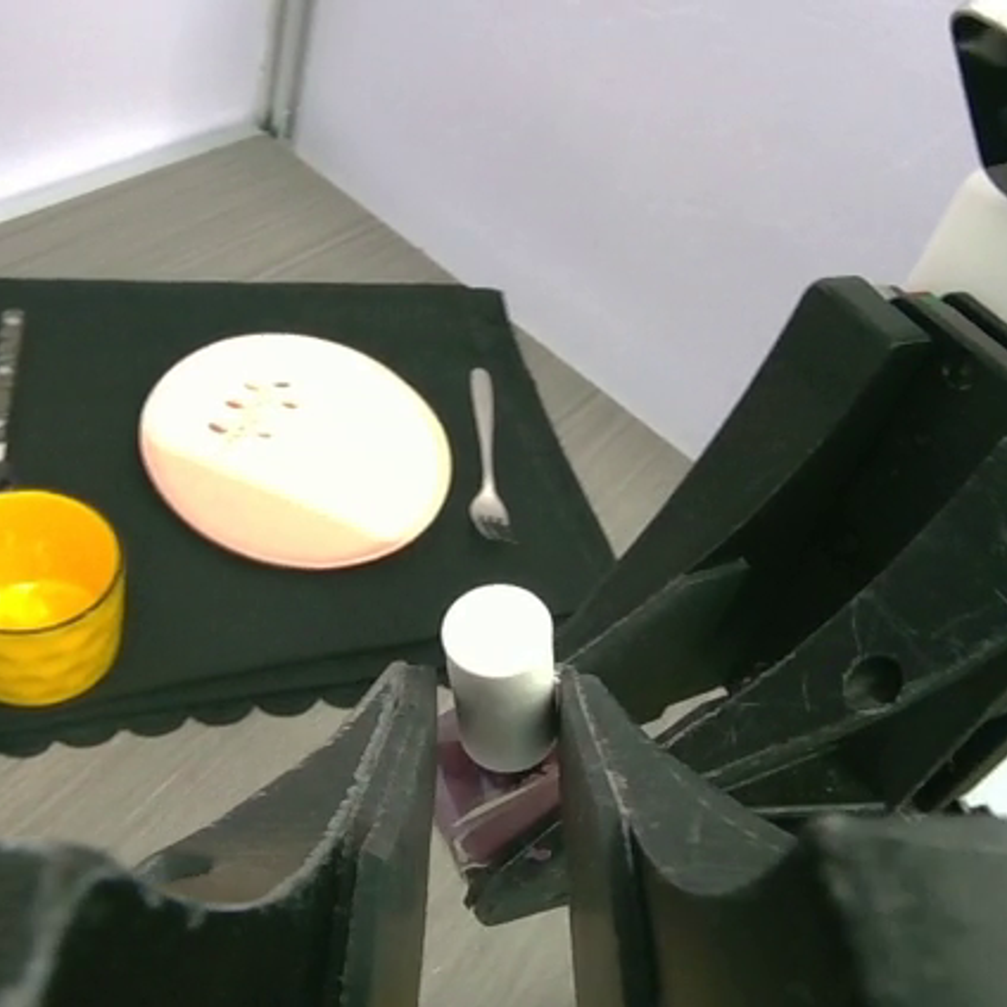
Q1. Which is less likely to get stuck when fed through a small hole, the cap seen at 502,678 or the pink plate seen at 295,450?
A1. The cap.

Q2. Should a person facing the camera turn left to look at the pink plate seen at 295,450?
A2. No.

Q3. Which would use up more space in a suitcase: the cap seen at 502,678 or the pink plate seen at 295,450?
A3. The pink plate.

